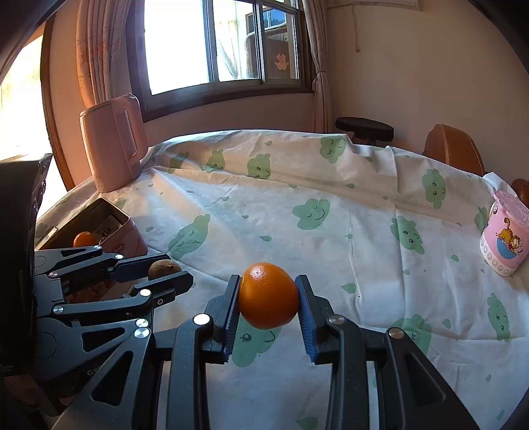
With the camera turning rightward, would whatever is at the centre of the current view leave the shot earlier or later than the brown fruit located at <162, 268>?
Later.

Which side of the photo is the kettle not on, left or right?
Right.

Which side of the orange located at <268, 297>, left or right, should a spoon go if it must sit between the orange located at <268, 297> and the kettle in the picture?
Left.

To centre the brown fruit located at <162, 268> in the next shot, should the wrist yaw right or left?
Left.

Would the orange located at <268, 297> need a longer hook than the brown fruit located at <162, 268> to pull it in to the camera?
No.

